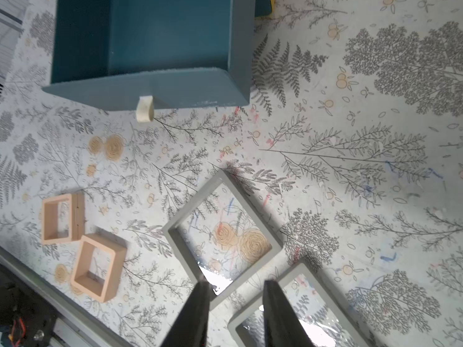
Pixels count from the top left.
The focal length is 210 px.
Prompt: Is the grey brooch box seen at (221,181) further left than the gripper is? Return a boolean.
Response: True

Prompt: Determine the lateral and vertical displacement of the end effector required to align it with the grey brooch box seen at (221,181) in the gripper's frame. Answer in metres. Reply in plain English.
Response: To center the grey brooch box seen at (221,181) on the tool axis, the gripper moves 0.020 m left and 0.035 m down.

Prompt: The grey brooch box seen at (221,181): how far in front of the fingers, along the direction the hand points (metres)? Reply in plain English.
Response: To be level with the grey brooch box seen at (221,181), the gripper must still advance 0.162 m.

